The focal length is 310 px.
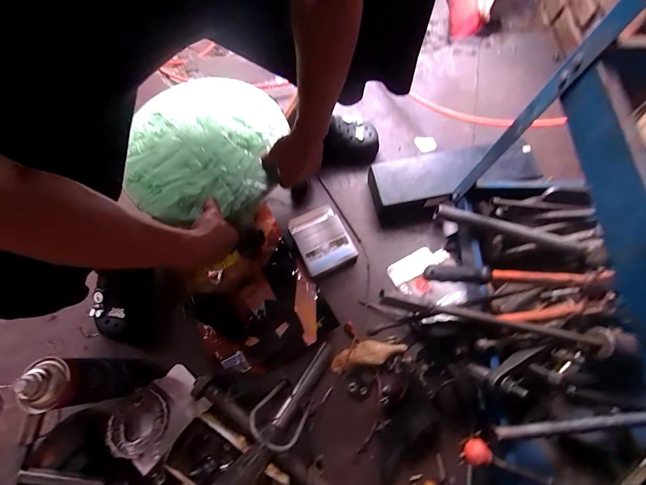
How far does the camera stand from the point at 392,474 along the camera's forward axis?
1.699 feet

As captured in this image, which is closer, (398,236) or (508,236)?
(508,236)

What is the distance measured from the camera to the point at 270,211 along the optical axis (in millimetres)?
694

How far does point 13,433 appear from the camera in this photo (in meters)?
0.58

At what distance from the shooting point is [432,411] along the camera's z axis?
540mm

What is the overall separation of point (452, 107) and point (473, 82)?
160 mm

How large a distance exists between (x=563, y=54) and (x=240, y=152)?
95.0cm

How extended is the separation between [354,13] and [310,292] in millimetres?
451

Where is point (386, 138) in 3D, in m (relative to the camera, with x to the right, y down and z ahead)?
(0.161, -0.264, 0.791)

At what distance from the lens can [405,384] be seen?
56.3 centimetres

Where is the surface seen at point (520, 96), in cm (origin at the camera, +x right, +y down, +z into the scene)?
(51.7, -38.2, 81.6)

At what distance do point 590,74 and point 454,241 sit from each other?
41.6cm

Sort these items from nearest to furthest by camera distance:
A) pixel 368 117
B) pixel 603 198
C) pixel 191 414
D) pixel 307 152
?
pixel 603 198 → pixel 307 152 → pixel 191 414 → pixel 368 117

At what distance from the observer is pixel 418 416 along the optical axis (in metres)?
0.53

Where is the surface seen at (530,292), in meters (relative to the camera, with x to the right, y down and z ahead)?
(0.362, 0.087, 0.543)

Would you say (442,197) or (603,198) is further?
(442,197)

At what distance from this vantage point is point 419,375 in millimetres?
586

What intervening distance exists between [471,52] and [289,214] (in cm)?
74.0

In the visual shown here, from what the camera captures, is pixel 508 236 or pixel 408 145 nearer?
pixel 508 236

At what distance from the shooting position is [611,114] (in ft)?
0.88

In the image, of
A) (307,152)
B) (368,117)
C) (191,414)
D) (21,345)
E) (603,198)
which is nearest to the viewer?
(603,198)

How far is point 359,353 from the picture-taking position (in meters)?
0.60

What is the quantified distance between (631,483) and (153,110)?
3.203ft
